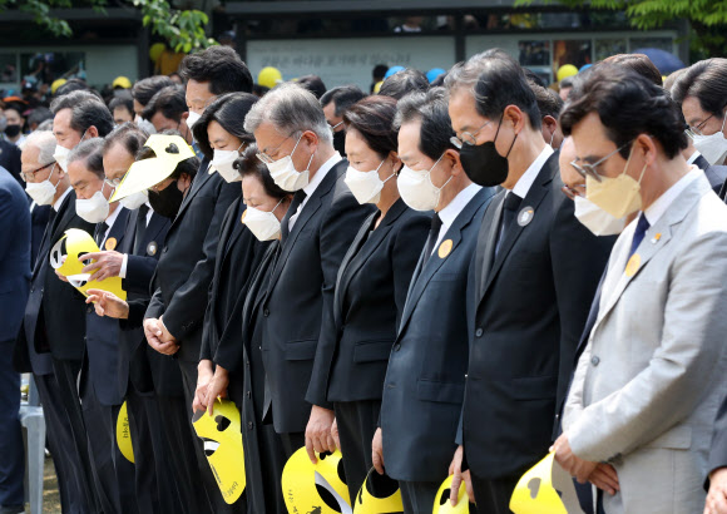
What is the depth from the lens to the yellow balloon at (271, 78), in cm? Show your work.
Edge pixels: (257, 77), (282, 77)
Real size across the line of sight ≈ 28.8 cm
Size in pixels = 282 - 257 = 25 px
Focal length ≈ 2260 px
Depth = focal length · real size / size in pixels = 2260 · 28.8 / 25 = 2603.5 cm
